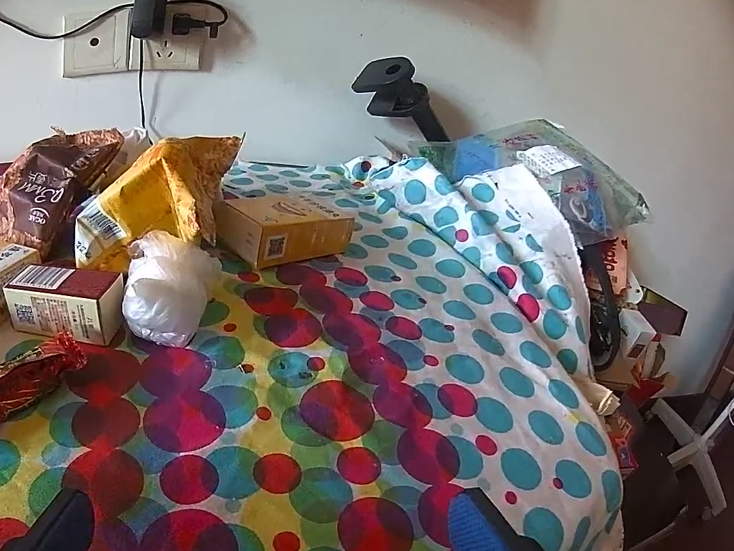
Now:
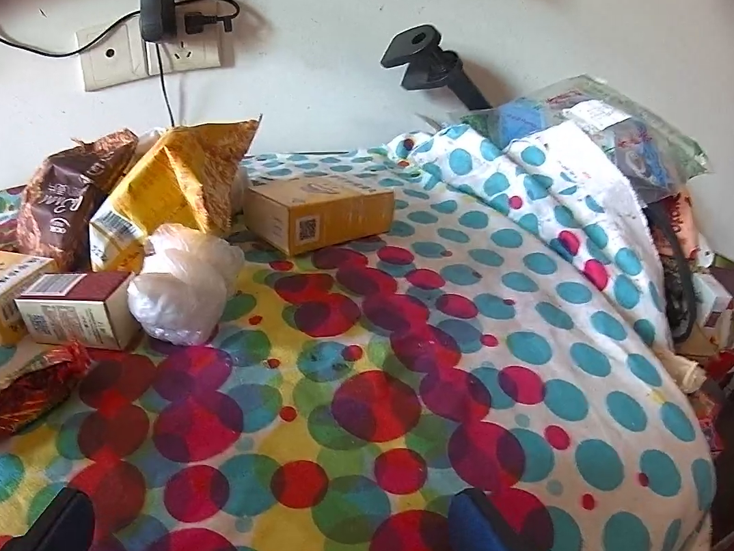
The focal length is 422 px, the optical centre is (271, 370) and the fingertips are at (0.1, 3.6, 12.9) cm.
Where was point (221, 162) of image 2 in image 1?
[206, 176]
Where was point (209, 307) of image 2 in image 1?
[193, 313]
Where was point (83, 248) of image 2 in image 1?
[61, 241]
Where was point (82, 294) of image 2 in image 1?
[74, 290]
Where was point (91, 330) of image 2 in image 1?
[79, 325]
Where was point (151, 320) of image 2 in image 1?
[142, 322]
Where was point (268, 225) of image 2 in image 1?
[239, 238]
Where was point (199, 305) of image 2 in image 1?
[186, 311]
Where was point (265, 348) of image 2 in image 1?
[239, 354]
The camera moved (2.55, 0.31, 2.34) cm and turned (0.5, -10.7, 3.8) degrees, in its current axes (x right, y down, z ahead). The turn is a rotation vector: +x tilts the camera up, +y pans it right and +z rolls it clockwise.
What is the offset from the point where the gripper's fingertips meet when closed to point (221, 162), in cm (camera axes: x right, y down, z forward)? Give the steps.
Same point in image 1: (206, 176)
Lens distortion: noticeable, but triangulation still works here
With the camera's turn undone = (206, 176) rotated by (-0.5, 10.7, -3.8) degrees = (273, 185)
Disparity in x = 273 - 221 = 52 px
Pixels from centre = 273 - 271 = 2 px
Depth = (focal length * move right - pixels from centre * move ahead) / disparity = (422 * 2.55 - 2 * 2.34) / 52 = (1076.1 - 4.68) / 52 = 1071.42 / 52 = 20.6 cm
Right of the camera ~ -2.7 cm
Down from the camera ~ -11.2 cm
From the fingertips = (right, down, depth) - fingertips = (-2.7, -11.2, 20.6) - (0.1, 3.6, 12.9) = (-2.8, -14.8, 7.7) cm
Between the fingers? no
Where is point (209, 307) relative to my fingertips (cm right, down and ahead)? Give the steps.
Same point in image 1: (193, 313)
Lens distortion: small
With the camera's turn undone = (193, 313) rotated by (-0.5, 10.7, -3.8) degrees = (269, 320)
Disparity in x = 269 - 209 = 60 px
Pixels from centre = 269 - 271 = -2 px
Depth = (focal length * move right - pixels from centre * move ahead) / disparity = (422 * 2.55 - (-2) * 2.34) / 60 = (1076.1 - (-4.68)) / 60 = 1080.78 / 60 = 18.0 cm
Right of the camera = (x - centre x) * depth / focal length = (209 - 271) * 18.0 / 422 = -2.6 cm
Down from the camera = (y - centre y) * depth / focal length = (307 - 370) * 18.0 / 422 = -2.7 cm
From the fingertips = (right, down, depth) - fingertips = (-2.6, -2.7, 18.0) - (0.1, 3.6, 12.9) = (-2.7, -6.3, 5.1) cm
Between the fingers? no
